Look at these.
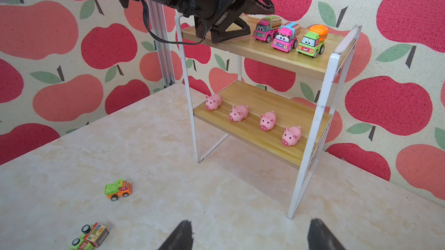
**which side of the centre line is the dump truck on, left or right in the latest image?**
Right.

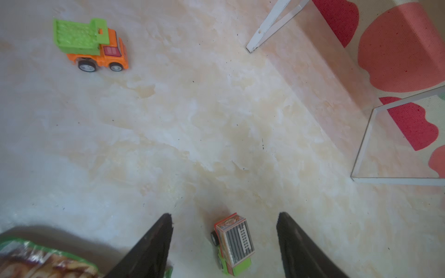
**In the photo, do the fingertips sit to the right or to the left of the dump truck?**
Right.

